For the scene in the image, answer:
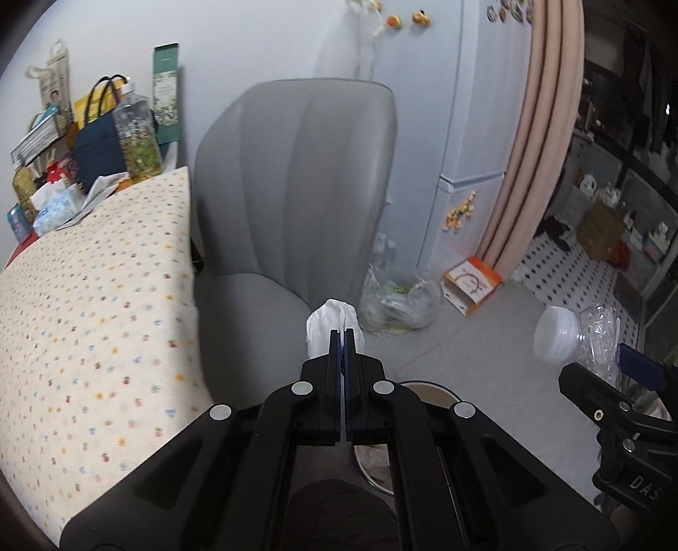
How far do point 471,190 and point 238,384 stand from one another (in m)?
0.95

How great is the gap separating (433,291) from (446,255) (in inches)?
10.97

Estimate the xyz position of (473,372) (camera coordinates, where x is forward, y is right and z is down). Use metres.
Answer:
(0.901, 0.547, 0.413)

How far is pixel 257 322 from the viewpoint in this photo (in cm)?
55.0

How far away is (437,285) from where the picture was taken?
2.802 feet

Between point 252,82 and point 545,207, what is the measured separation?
1.30 meters

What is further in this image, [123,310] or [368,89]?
[368,89]

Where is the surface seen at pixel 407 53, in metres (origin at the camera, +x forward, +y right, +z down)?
(0.625, 0.229, -0.733)

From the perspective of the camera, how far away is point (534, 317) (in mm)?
1082

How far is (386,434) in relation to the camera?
6.6 centimetres

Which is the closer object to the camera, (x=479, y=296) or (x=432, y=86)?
(x=432, y=86)

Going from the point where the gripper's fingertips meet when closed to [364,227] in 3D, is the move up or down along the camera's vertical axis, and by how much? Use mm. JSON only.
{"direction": "up", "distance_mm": 92}

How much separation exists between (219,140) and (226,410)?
590mm

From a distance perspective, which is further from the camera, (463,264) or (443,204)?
(463,264)

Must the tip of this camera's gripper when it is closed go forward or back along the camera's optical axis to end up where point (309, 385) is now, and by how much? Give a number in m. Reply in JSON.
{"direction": "back", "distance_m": 0.051}

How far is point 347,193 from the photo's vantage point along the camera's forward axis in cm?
35.6

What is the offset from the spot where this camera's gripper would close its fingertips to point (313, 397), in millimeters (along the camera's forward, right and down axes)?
(-55, -8, 5)

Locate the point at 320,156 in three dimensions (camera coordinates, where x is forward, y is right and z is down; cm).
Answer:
(41.6, -3.0, -19.6)

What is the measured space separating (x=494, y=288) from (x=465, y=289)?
0.636 feet

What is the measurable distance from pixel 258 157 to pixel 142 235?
0.996 ft

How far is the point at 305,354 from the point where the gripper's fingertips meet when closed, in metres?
0.40

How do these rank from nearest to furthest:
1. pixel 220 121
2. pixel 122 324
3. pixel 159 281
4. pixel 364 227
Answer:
pixel 122 324 → pixel 159 281 → pixel 364 227 → pixel 220 121

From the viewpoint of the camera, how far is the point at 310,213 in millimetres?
471

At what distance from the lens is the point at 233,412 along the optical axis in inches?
2.57

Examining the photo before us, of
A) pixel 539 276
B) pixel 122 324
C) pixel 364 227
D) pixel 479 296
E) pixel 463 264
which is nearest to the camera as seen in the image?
pixel 122 324

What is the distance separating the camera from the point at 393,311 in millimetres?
944

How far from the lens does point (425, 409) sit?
6.8cm
